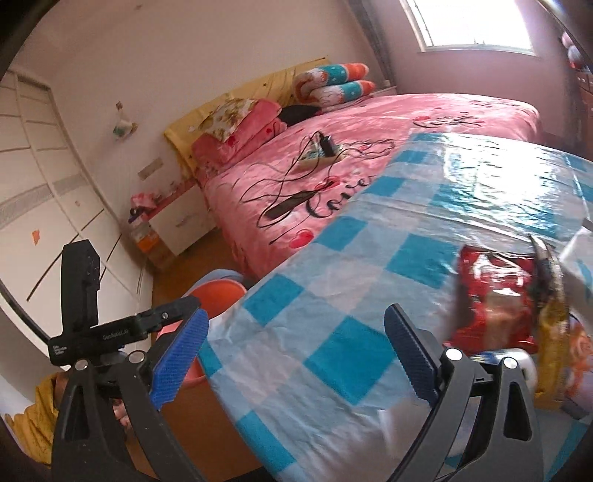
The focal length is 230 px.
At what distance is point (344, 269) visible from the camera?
223 mm

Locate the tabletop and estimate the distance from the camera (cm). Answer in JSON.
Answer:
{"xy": [334, 297], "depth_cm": 20.2}

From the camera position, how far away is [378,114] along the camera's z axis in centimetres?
107.2

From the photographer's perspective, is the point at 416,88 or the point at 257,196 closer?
the point at 257,196

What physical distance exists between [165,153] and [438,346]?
7.282 ft

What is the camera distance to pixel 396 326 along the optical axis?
9.5 cm

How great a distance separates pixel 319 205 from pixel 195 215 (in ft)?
4.783

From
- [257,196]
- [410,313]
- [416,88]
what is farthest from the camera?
[416,88]

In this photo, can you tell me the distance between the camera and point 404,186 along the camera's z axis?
11.40 inches

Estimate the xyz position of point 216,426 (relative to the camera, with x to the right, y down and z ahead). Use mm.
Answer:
(-330, 725, 660)

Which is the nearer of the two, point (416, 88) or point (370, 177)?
point (370, 177)

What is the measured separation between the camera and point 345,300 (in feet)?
0.640

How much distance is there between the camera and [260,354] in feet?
0.604

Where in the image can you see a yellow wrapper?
[552, 334]

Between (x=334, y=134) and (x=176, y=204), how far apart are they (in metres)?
1.283

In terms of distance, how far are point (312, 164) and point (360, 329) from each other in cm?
70.5

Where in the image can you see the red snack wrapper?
(493, 297)

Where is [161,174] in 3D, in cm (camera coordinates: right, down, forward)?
(-124.8, -64.9, 173.4)

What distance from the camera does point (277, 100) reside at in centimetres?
189.4

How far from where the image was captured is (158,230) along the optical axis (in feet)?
5.180
